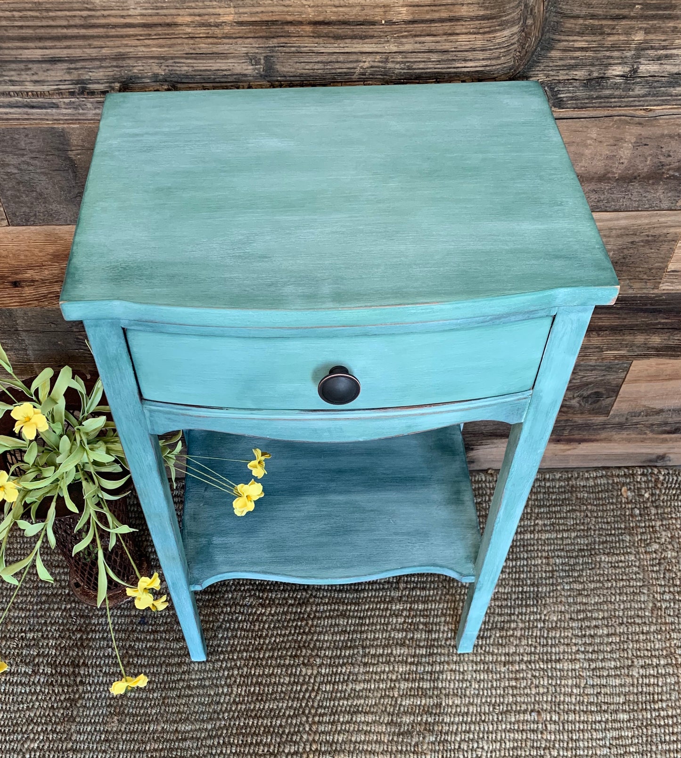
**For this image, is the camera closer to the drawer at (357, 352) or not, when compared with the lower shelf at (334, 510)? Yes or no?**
yes

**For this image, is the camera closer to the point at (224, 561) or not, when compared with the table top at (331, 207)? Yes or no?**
no

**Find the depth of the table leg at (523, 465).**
~116.1 cm

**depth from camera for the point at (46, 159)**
~127.7 cm

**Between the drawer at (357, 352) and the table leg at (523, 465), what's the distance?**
~26.1 cm

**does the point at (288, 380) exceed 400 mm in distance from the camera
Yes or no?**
yes

